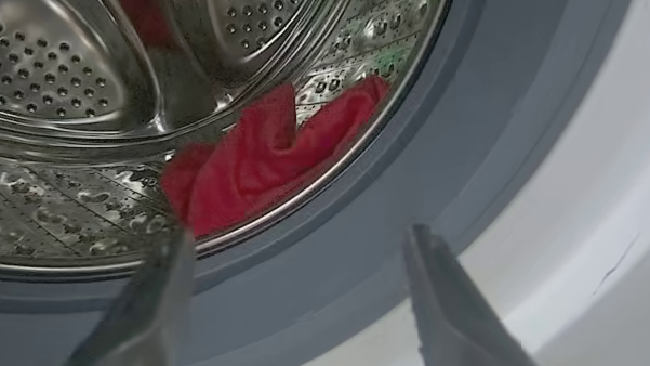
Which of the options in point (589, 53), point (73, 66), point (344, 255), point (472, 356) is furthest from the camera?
point (73, 66)

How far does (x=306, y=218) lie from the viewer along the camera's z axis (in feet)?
0.928

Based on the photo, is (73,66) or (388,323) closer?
(388,323)

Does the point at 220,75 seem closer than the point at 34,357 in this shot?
No

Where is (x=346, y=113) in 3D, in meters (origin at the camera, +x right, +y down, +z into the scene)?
(0.013, -0.044, 0.341)

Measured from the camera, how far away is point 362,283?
0.228 metres

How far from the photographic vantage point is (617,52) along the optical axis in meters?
0.202

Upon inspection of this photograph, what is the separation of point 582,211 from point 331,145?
14.9 cm

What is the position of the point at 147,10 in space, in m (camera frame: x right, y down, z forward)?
(-0.167, -0.162, 0.505)

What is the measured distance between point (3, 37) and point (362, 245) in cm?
41.7

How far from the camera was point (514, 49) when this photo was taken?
204mm

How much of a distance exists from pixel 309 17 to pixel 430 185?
37.6 cm

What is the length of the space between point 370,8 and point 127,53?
238 mm

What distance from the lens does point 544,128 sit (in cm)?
20.7

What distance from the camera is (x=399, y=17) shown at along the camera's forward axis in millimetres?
471

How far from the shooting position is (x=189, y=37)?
0.535 m

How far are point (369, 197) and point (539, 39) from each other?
0.104 metres

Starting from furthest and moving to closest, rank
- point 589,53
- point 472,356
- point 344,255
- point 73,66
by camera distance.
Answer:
point 73,66
point 344,255
point 589,53
point 472,356

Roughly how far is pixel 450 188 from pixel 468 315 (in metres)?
0.145

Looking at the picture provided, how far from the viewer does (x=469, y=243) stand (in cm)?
23.6

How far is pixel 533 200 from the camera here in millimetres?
237

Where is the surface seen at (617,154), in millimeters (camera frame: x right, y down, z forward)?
(128, -12, 237)

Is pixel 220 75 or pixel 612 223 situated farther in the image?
pixel 220 75
